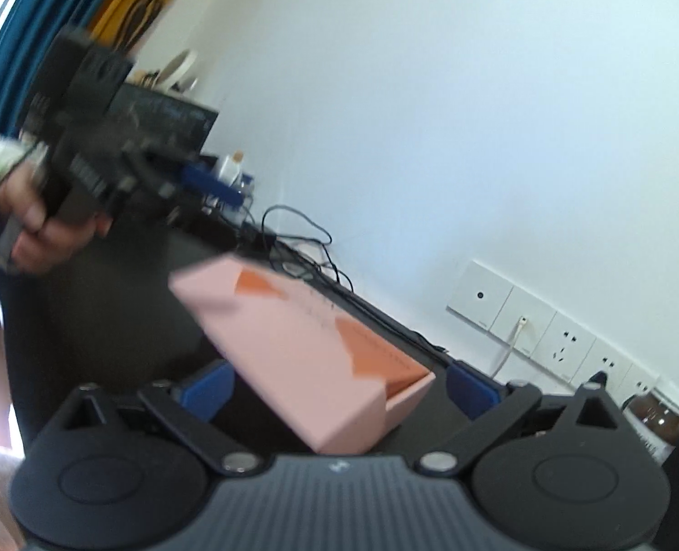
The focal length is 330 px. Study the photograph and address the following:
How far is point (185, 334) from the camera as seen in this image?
0.281 meters

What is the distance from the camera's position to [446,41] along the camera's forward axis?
0.572m

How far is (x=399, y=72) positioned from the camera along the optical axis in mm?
631

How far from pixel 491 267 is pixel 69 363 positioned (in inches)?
22.46

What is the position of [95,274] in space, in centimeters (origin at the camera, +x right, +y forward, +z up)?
(-25.7, 28.5, 0.2)

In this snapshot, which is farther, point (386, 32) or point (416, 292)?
point (386, 32)

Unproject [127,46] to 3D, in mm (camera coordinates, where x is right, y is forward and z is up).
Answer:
(-946, 1011, 1039)

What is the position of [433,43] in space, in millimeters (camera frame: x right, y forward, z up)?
(206, 588, 512)

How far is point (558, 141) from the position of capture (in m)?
0.459

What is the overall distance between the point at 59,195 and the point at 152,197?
0.298 feet

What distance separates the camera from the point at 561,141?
456 mm

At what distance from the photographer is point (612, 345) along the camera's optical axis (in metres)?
0.395

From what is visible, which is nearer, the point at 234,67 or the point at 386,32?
the point at 386,32

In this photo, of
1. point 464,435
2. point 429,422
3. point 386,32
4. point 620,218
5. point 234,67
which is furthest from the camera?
point 234,67

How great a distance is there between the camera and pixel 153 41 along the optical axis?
110.4 centimetres

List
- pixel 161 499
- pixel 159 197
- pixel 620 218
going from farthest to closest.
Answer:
pixel 620 218 > pixel 159 197 > pixel 161 499

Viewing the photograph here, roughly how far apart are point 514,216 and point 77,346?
60.2cm

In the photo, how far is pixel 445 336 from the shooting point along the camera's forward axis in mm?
557

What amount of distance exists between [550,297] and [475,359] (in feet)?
0.542

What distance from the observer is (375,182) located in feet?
2.139

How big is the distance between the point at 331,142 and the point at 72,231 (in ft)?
2.046

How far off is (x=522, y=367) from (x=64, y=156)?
609 millimetres

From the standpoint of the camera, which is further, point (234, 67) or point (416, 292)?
point (234, 67)
